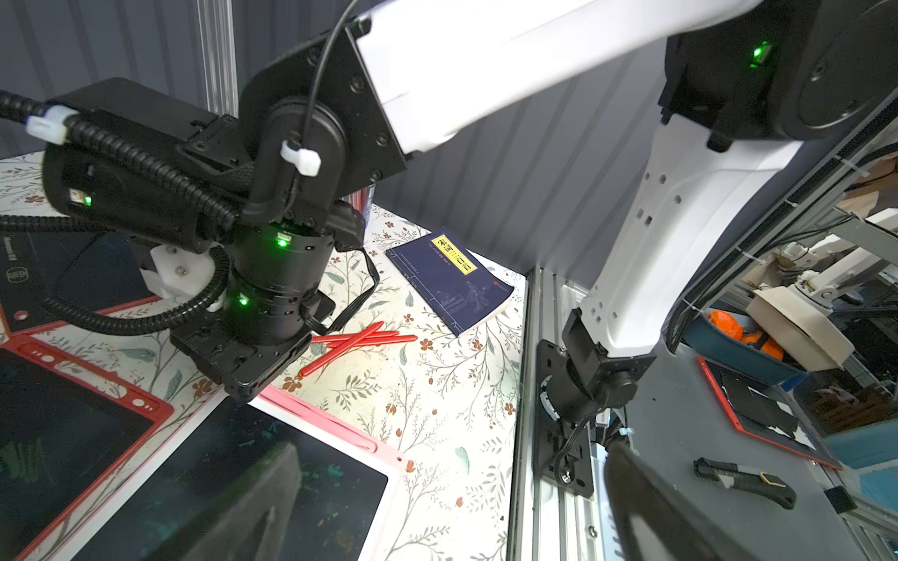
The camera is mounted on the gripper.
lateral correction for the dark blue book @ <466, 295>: right
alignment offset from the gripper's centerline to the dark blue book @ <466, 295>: right: 2.8 centimetres and down: 15.6 centimetres
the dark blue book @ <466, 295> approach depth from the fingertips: 36.8 centimetres
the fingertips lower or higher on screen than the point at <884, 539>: higher
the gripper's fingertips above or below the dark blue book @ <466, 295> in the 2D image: below
